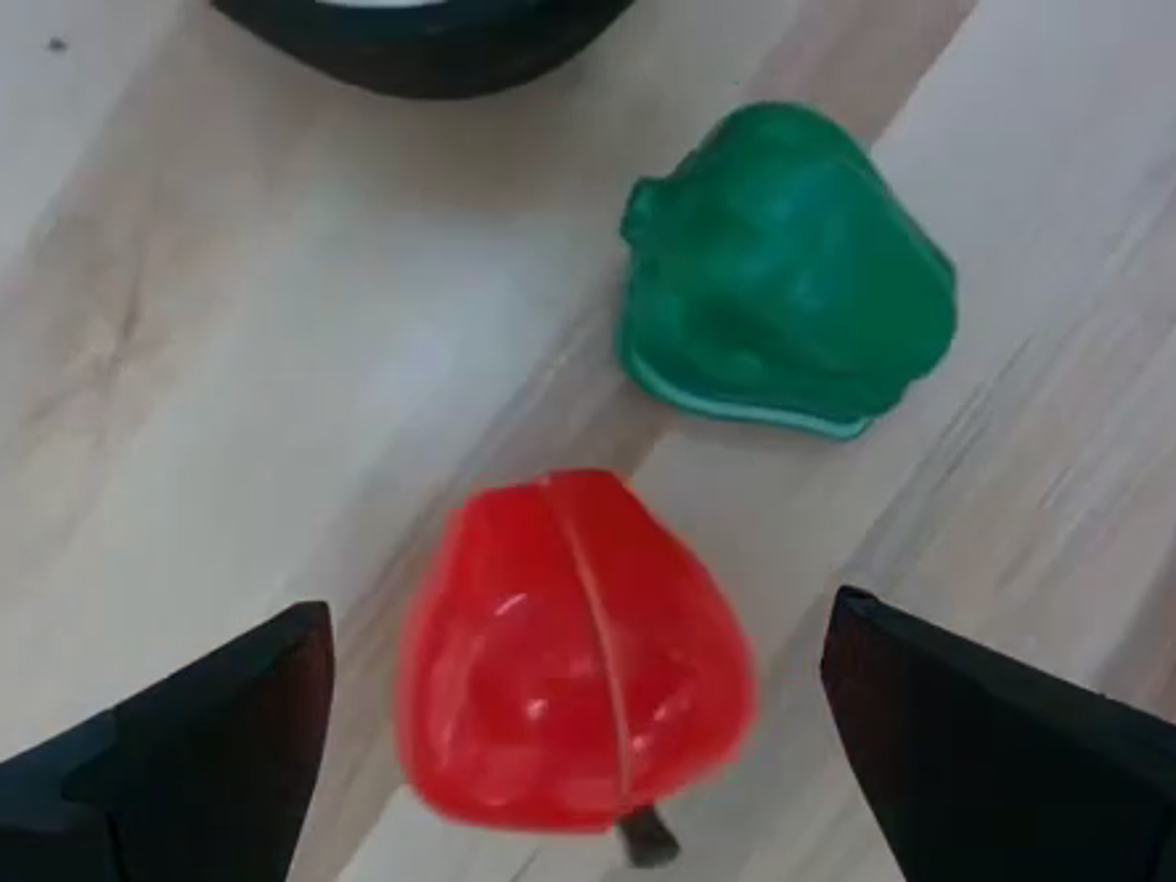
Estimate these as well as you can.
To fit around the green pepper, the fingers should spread 48 millimetres.
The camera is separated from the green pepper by 126 millimetres.
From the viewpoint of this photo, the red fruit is 125 millimetres away.
